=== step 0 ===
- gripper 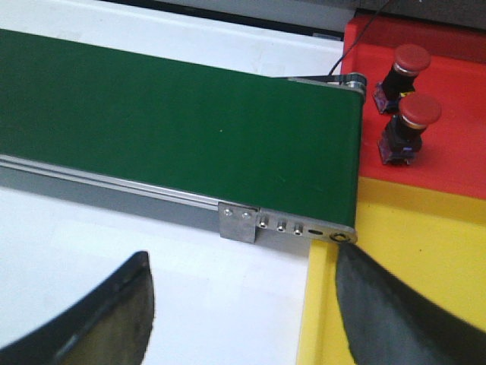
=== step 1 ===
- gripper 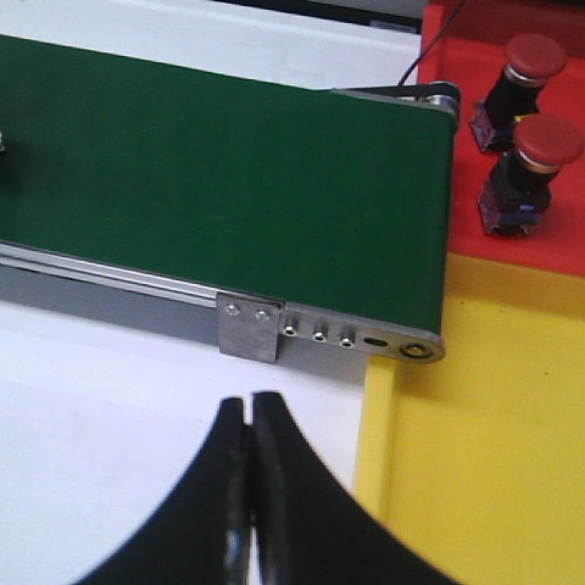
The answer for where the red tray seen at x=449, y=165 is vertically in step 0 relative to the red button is down.
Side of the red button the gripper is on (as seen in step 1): left
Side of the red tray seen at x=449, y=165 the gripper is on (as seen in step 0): left
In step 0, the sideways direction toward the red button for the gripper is right.
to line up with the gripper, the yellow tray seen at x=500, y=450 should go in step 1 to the left.
